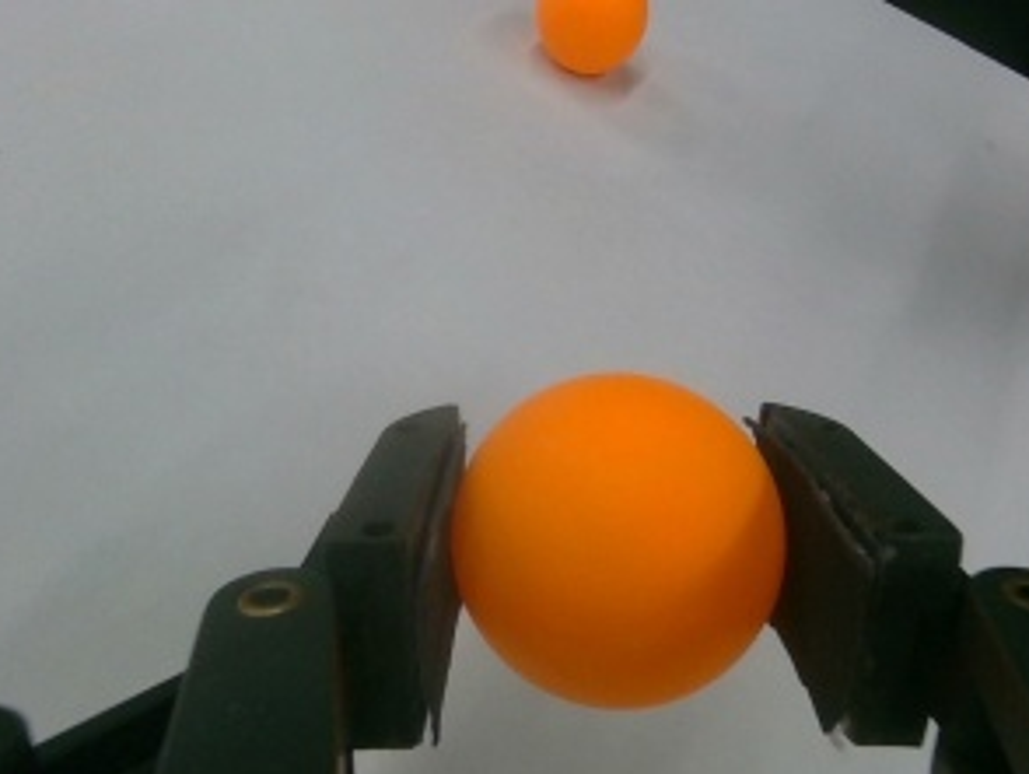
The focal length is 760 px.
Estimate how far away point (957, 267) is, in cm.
27.8
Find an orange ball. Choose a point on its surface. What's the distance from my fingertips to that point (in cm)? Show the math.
Where the fingertips would meet: at (600, 471), depth ~ 11.4 cm
Orange ball: at (621, 548), depth ~ 6.7 cm
Forward = object depth - fingertip depth = 6.7 - 11.4 = -4.7 cm
Right of the fingertips ~ -0.2 cm
Down from the fingertips ~ 0.4 cm
Distance = sqrt(forward**2 + right**2 + down**2) = sqrt((-4.7)**2 + (-0.2)**2 + 0.4**2) = 4.7 cm
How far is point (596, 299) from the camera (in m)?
0.221
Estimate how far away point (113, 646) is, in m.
0.140
